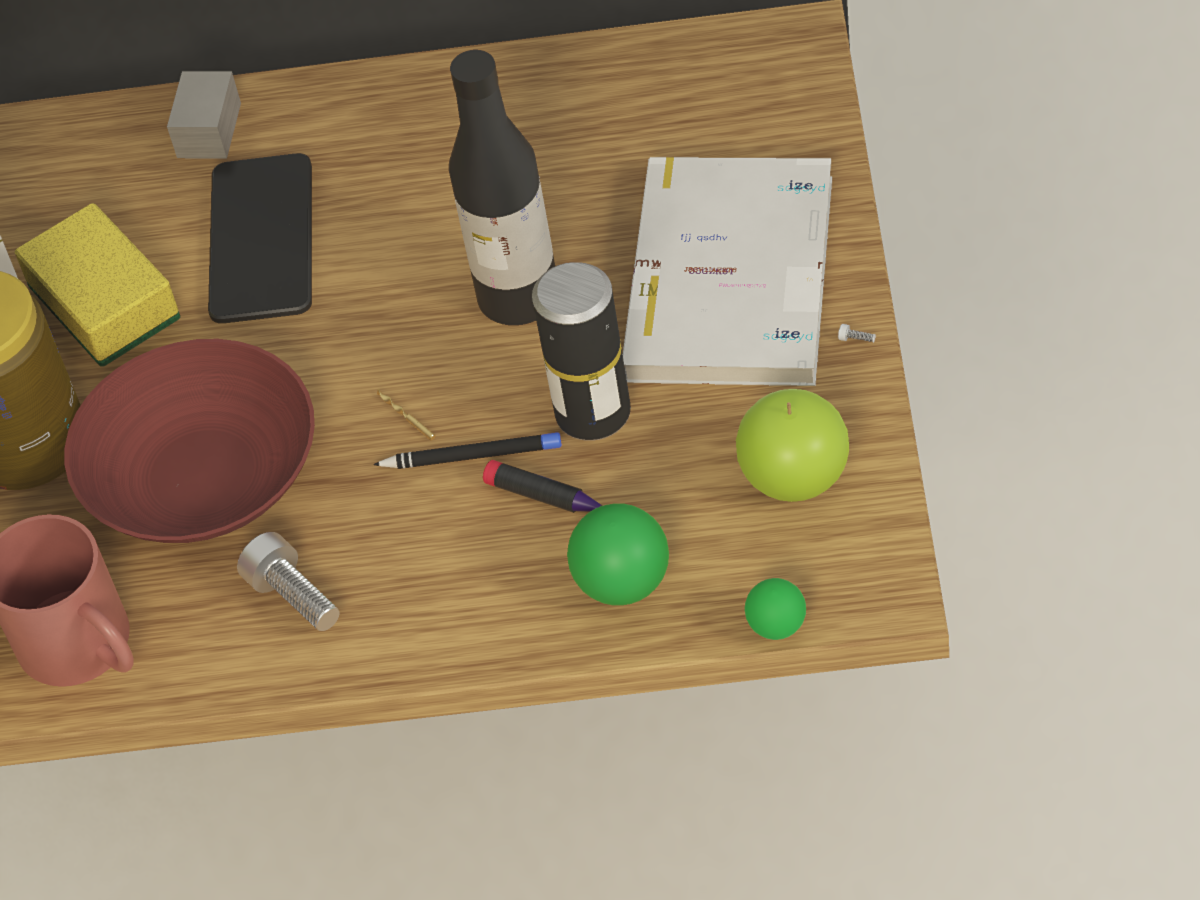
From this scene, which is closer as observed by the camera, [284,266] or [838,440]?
[838,440]

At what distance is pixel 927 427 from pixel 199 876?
0.848m

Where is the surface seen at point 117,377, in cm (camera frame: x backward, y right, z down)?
(-201.2, -33.7, -5.1)

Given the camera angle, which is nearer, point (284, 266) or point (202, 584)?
point (202, 584)

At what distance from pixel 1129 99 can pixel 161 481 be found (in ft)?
4.917

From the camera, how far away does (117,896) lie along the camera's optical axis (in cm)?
267.0

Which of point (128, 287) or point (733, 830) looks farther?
point (733, 830)

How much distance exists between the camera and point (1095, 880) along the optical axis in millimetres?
2572

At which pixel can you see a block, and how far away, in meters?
[204,114], 2.169 meters

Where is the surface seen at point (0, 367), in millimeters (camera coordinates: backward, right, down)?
(-1912, -398, -55)

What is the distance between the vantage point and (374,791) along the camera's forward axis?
2.709m

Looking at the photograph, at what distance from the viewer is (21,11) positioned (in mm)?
2268

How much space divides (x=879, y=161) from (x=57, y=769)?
3.586 feet

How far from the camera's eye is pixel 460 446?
198.1cm

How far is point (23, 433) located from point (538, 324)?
0.363m

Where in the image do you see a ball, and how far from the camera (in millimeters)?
(618,554), 1850 millimeters

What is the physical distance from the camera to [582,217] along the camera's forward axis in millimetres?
2111

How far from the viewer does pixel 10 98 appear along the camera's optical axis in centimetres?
234.2

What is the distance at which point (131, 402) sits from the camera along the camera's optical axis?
2.019 m
